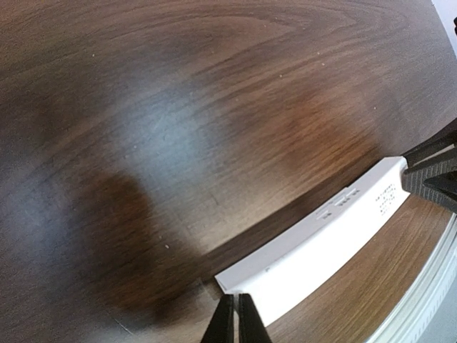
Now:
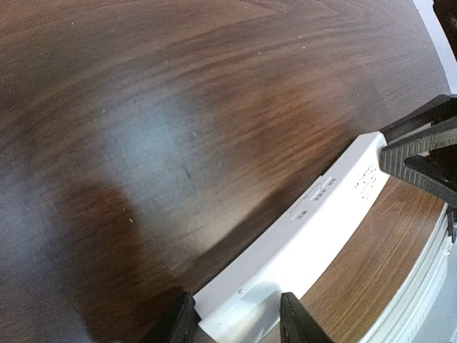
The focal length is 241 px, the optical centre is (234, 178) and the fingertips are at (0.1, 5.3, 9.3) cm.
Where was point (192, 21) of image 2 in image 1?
[214, 46]
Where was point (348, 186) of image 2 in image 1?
[369, 199]
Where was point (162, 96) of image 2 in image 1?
[190, 128]
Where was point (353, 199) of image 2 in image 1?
[372, 211]
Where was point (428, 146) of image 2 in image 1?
[445, 169]
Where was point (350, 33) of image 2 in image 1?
[368, 42]
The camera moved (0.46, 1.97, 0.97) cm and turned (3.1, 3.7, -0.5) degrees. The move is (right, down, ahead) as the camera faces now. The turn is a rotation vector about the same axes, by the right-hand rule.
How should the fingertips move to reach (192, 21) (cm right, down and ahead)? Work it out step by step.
Same point in image 1: (214, 46)
Lens distortion: too large to triangulate
Depth by eye: about 10.9 cm
Right of the camera: about -2.3 cm
Down from the camera: about -8.5 cm
From the fingertips = (right, down, depth) - fingertips = (-2.3, -8.5, 10.9) - (0.1, 5.3, 9.3) = (-2.4, -13.8, 1.6) cm
Between the fingers? no
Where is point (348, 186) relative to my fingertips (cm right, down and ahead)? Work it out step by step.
Same point in image 1: (369, 199)
Lens distortion: too large to triangulate
Depth by eye: about 11.6 cm
Right of the camera: about 5.9 cm
Down from the camera: about 0.4 cm
From the fingertips = (right, down, depth) - fingertips = (5.9, 0.4, 11.6) - (0.1, 5.3, 9.3) = (5.8, -4.9, 2.3) cm
Between the fingers? no
